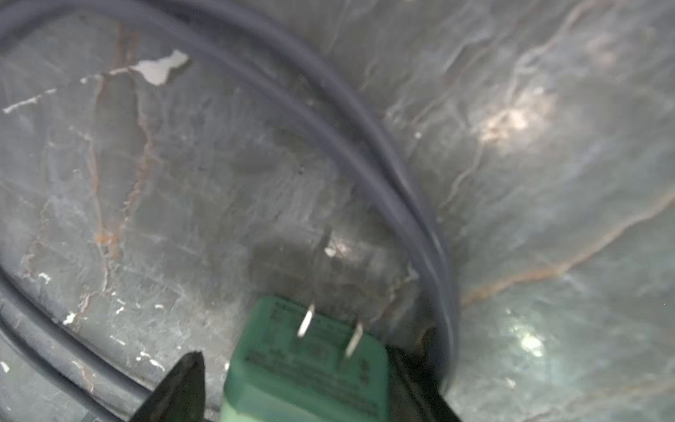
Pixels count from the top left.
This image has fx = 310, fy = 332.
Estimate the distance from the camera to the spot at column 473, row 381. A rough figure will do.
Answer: 4 inches
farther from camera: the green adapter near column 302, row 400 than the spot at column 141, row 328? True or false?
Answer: false
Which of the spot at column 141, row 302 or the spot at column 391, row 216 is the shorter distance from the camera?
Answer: the spot at column 391, row 216
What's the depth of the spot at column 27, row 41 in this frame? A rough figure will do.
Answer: 3 inches
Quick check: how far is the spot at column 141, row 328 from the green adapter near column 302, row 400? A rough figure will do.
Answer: 3 inches
